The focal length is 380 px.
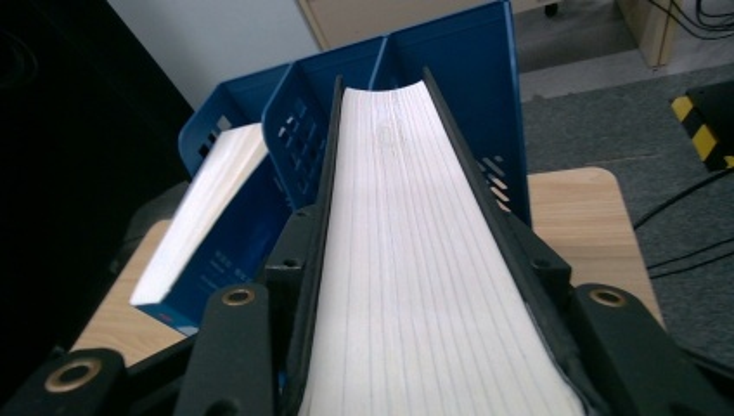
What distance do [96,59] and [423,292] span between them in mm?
1631

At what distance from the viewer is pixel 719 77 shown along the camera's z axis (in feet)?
4.004

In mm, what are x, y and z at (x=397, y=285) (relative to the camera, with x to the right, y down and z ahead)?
(6, 15, 75)

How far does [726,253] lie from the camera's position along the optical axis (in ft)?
2.942

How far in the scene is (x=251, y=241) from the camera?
0.288 m

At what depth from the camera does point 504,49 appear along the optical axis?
26.6cm

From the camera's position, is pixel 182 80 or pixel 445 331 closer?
pixel 445 331

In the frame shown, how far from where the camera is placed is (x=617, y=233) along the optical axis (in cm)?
39.7

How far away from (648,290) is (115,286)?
0.784m

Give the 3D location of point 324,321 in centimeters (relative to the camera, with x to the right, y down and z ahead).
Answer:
(-0.8, 2.1, 6.9)

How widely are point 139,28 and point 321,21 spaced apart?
2.498 feet

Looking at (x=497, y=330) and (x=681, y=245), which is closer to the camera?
(x=497, y=330)

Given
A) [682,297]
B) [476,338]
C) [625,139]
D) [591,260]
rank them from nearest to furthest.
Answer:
1. [476,338]
2. [591,260]
3. [682,297]
4. [625,139]

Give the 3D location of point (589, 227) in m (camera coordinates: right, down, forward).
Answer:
(0.247, 0.022, 0.412)

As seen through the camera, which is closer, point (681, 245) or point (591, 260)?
point (591, 260)

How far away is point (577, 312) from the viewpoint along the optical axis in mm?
66

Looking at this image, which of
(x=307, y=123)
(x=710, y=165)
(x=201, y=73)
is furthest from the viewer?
(x=201, y=73)

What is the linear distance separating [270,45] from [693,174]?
1519 mm

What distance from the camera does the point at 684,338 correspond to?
0.821m

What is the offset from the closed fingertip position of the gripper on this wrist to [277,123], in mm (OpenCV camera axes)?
(-74, -68, 165)

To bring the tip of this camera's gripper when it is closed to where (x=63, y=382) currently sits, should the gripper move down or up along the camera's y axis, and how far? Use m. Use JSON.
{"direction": "down", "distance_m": 0.018}

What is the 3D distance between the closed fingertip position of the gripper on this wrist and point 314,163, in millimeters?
217

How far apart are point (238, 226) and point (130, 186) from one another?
1701 millimetres

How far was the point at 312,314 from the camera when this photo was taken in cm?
6.9

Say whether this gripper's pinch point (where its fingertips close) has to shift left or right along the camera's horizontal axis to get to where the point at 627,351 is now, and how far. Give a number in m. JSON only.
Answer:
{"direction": "right", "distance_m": 0.030}

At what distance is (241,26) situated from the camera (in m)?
1.502

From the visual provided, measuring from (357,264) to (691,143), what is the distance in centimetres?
142.9
